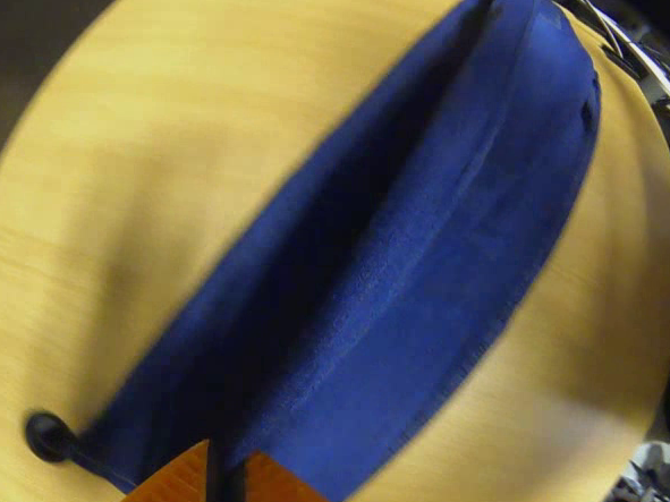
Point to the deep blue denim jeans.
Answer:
[406,258]

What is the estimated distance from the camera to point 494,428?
0.741 ft

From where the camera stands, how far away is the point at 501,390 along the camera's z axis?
0.749 feet

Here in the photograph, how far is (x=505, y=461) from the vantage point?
0.739 feet

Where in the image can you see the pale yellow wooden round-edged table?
[88,179]

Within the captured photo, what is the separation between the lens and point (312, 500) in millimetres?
94
